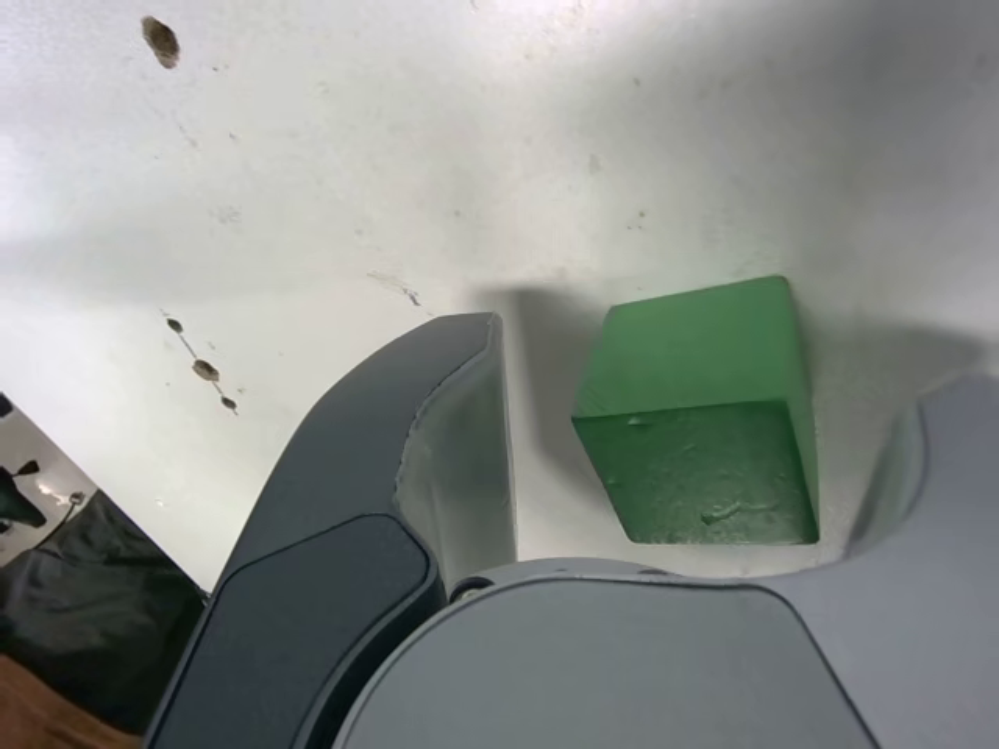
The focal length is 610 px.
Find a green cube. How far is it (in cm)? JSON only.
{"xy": [692, 420], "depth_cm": 11.0}
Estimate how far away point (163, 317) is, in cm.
21.3
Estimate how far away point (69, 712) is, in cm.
61.0
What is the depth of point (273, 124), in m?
0.146
